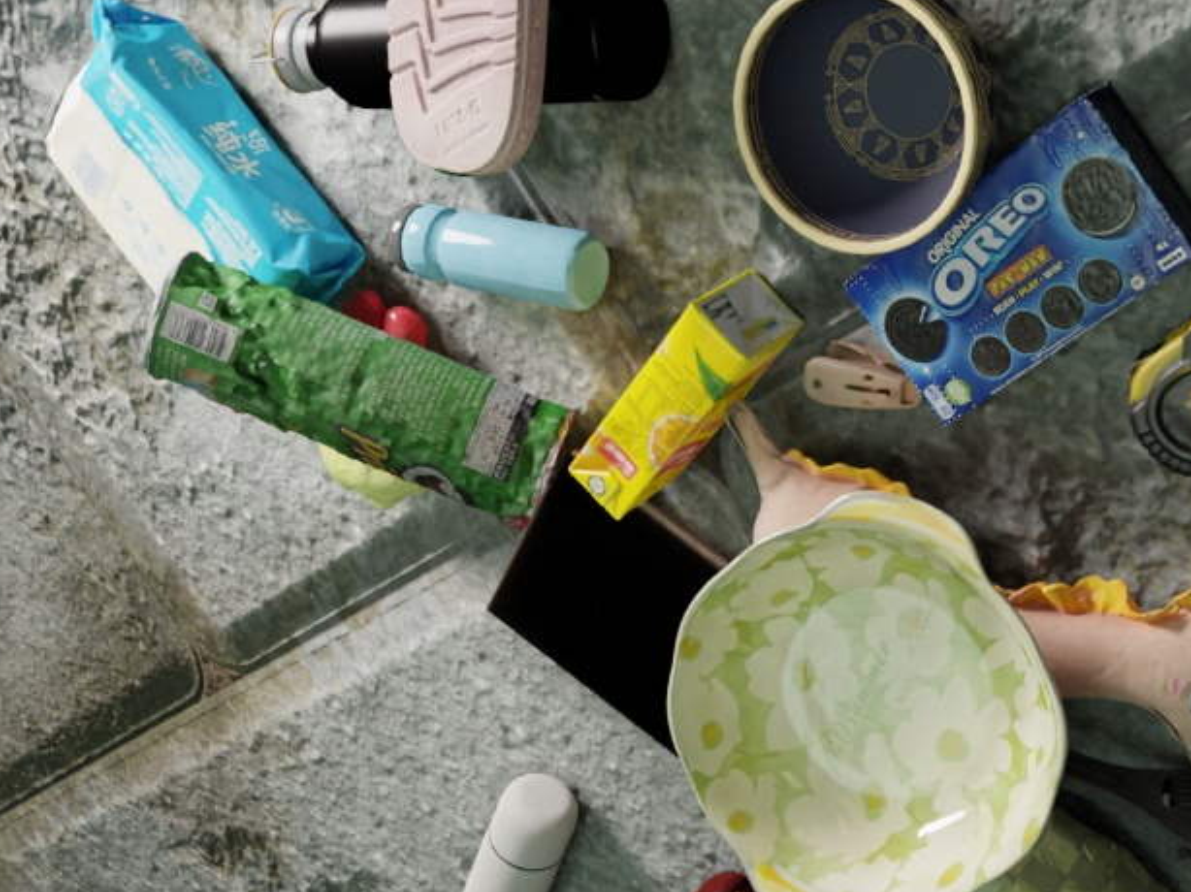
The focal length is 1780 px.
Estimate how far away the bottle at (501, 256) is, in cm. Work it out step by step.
Edges: (394, 234), (609, 278)
Physical size parallel to the image plane ≈ 11.4 cm
Size in the image = √((609 - 394)² + (278 - 234)²) = 219 px
Depth = focal length × physical size / size in the image = 1780 × 11.4 / 219 = 92.7 cm
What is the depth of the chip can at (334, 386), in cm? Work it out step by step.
Edges: (157, 307), (551, 468)
Physical size parallel to the image plane ≈ 22.7 cm
Size in the image = √((551 - 157)² + (468 - 307)²) = 426 px
Depth = focal length × physical size / size in the image = 1780 × 22.7 / 426 = 94.8 cm
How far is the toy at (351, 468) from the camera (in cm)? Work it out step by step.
Edges: (380, 294), (366, 500)
Physical size parallel to the image plane ≈ 11.8 cm
Size in the image = √((380 - 366)² + (500 - 294)²) = 206 px
Depth = focal length × physical size / size in the image = 1780 × 11.8 / 206 = 102.0 cm
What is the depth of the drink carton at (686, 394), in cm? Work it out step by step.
Edges: (771, 284), (596, 501)
Physical size parallel to the image plane ≈ 14.0 cm
Size in the image = √((771 - 596)² + (501 - 284)²) = 279 px
Depth = focal length × physical size / size in the image = 1780 × 14.0 / 279 = 89.3 cm
